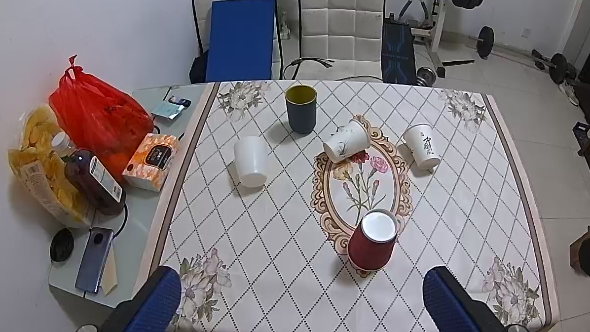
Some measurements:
### For a robot that picked up the smartphone, which way would it carry it to reach the red paper cup at pixel (371, 247), left or right in the frame?
right

### Is the plain white cup at pixel (250, 161) narrower than 100 millimetres or not?
yes

### Answer down or up: on screen, which way is the smartphone from the dark green cylindrical mug?
down

### In terms of width, is the printed white paper cup at pixel (346, 141) smaller than 100 millimetres?
yes

### From the plain white cup at pixel (250, 161), is the red paper cup at pixel (371, 247) down or up in the frame?
down

### Is the dark green cylindrical mug less than 33 millimetres in width?
no

### In the wrist camera image, which vertical direction is the smartphone from the printed white paper cup at pixel (346, 141)? Reply with down or up.
down

